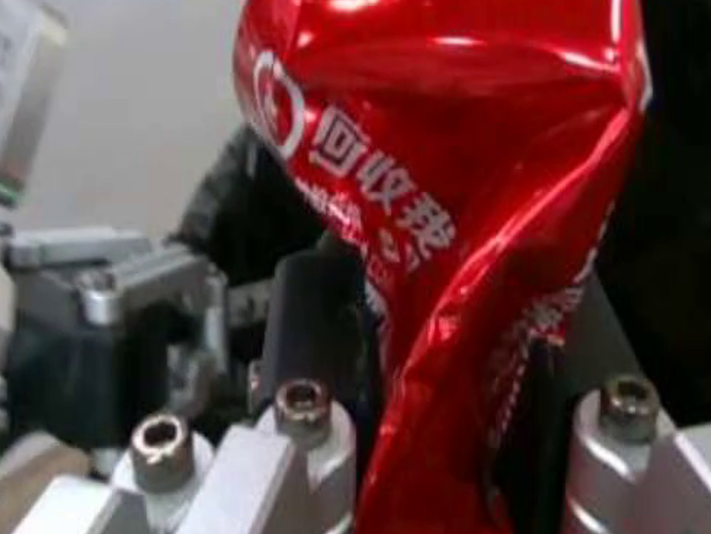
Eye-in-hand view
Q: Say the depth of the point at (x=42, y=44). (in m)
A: about 0.200m
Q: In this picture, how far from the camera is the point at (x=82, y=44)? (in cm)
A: about 47.0cm
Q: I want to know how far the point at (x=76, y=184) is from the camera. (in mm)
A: about 522mm
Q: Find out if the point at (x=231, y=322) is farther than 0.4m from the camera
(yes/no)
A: no
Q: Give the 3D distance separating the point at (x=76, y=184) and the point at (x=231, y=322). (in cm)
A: about 32.9cm
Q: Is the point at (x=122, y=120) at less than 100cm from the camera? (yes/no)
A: yes
